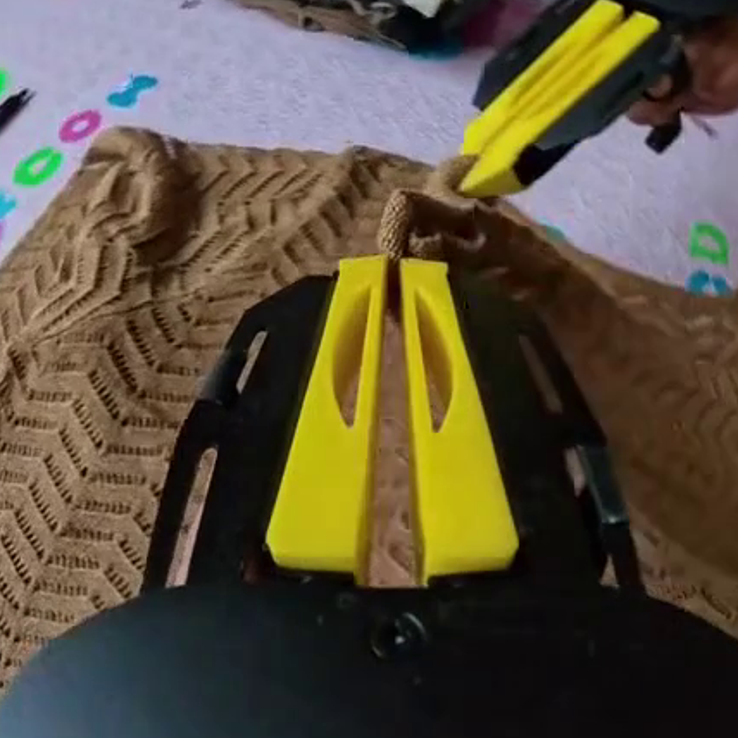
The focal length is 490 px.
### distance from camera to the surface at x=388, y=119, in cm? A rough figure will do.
Roughly 38cm

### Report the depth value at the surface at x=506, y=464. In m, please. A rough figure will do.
Roughly 0.08m

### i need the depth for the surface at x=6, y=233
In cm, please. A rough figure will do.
Roughly 31cm

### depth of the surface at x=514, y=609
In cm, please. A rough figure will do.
Roughly 5cm

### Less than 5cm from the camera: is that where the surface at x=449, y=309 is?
No

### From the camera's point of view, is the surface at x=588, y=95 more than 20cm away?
No

